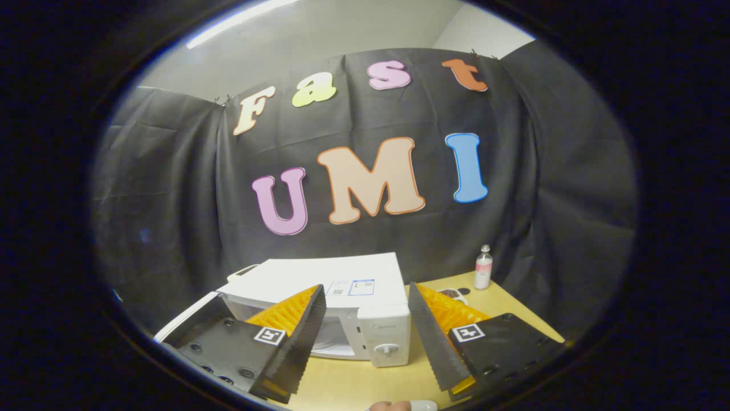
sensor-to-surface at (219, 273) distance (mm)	670
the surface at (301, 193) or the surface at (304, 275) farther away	surface at (301, 193)
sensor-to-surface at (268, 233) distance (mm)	720
